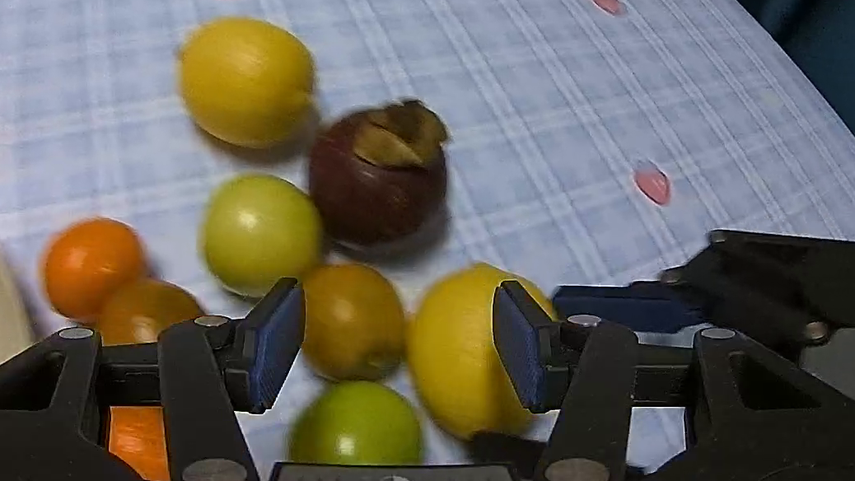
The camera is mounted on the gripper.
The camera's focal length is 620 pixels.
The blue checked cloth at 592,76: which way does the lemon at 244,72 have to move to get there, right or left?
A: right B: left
A: right
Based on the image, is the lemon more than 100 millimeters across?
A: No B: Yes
A: No
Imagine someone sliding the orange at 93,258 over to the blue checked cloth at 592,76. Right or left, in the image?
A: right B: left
A: right
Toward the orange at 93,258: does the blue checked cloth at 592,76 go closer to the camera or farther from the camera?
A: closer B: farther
A: closer
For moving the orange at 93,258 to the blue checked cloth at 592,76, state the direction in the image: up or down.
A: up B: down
A: up
